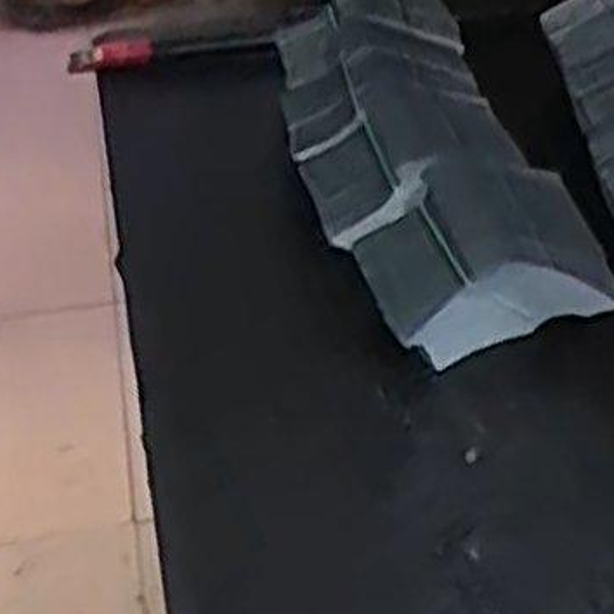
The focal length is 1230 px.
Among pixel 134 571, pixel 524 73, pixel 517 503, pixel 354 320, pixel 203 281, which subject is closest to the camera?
pixel 517 503

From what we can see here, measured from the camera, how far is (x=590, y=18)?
1.004 m

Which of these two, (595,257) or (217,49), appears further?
(217,49)

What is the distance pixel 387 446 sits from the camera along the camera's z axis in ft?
2.390

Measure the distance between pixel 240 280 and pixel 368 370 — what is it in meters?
0.173

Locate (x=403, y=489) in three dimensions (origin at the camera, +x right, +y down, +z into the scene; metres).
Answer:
(0.056, 0.106, 0.715)

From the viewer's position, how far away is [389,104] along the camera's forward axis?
36.13 inches

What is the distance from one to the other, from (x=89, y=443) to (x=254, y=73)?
0.837 metres

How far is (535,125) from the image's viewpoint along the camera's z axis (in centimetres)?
139.7

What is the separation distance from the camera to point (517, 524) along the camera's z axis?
0.700 m

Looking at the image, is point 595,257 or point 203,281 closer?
point 595,257

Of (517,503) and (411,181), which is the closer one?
(517,503)

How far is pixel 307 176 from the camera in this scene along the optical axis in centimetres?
92.3

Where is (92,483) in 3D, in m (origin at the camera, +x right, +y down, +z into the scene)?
(-0.287, 0.236, 1.695)

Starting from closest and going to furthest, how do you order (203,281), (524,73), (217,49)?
(203,281) → (217,49) → (524,73)

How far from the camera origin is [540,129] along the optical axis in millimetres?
1401

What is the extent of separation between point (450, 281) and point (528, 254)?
53 mm

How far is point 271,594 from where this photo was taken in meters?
0.683

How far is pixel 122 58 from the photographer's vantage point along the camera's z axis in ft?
3.712

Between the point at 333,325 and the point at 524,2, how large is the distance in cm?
64.0

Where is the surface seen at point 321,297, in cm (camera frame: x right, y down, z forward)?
(1.0, -0.7, 83.3)

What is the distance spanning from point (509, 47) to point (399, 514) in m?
0.761

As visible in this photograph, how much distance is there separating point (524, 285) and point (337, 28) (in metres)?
0.337
